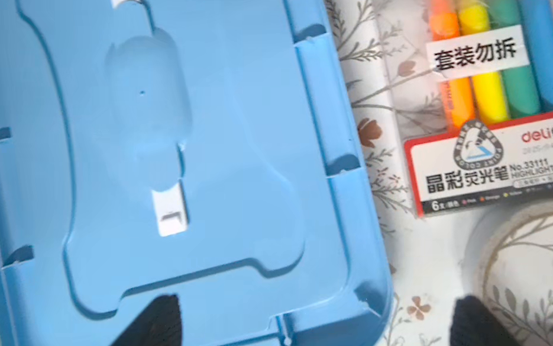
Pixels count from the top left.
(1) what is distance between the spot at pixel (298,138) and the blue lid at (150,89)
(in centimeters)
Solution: ~9.9 cm.
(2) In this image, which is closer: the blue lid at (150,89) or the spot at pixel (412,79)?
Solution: The spot at pixel (412,79).
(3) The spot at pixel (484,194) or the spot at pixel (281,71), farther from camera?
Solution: The spot at pixel (281,71).
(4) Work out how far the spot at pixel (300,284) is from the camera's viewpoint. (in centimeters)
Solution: ~24.7 cm.
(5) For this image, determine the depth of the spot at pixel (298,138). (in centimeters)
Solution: ~23.7 cm.
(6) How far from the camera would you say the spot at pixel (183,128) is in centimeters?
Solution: ~25.5 cm.
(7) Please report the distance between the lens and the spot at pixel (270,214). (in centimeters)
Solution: ~24.7 cm.
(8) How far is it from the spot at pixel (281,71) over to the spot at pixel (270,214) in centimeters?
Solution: ~8.0 cm.
